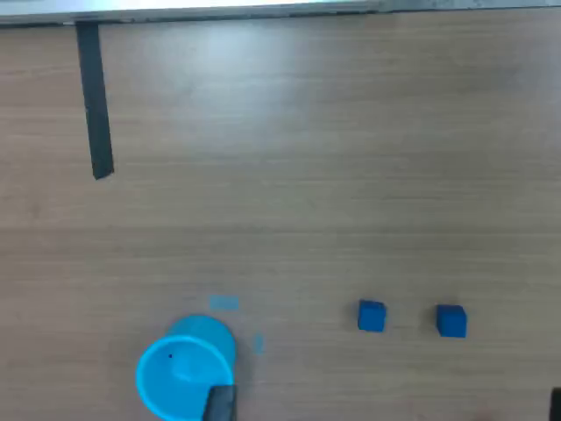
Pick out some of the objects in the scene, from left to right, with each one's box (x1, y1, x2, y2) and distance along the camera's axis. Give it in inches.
1. blue cube: [358, 300, 387, 332]; 22.2 in
2. blue cube: [437, 304, 467, 338]; 22.0 in

